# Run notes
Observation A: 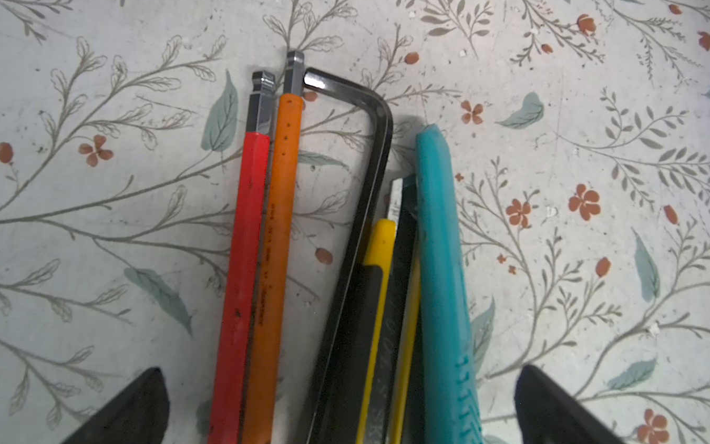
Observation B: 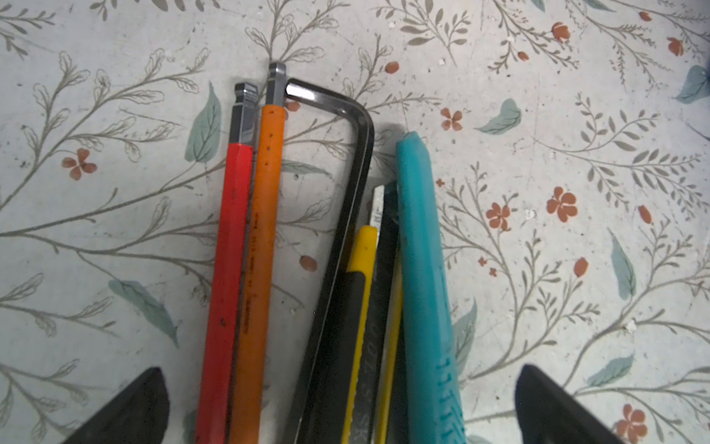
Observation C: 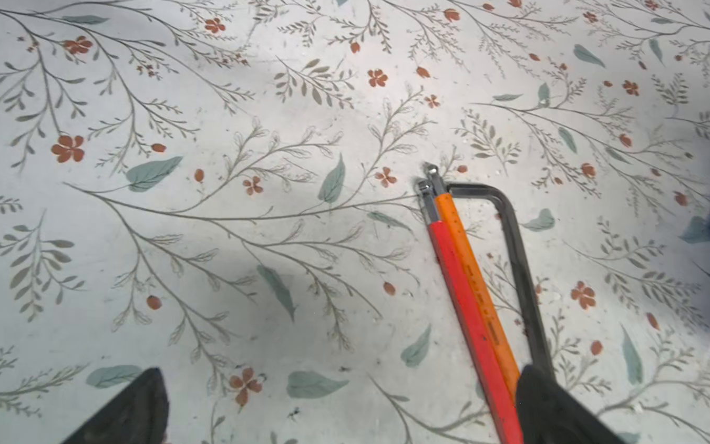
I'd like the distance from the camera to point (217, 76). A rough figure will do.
Around 238 mm

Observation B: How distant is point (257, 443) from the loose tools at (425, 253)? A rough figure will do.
Around 96 mm

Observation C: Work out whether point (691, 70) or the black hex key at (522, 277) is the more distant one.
Point (691, 70)

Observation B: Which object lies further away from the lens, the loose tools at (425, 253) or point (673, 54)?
Point (673, 54)

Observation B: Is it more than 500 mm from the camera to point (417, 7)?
No

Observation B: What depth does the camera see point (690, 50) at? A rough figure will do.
Around 215 mm

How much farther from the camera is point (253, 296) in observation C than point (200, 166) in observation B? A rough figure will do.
48 mm

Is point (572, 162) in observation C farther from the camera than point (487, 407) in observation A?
Yes

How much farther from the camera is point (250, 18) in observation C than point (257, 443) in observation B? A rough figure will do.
114 mm

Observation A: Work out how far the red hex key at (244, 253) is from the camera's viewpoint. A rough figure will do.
Around 138 mm

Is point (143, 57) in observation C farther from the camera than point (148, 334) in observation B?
Yes

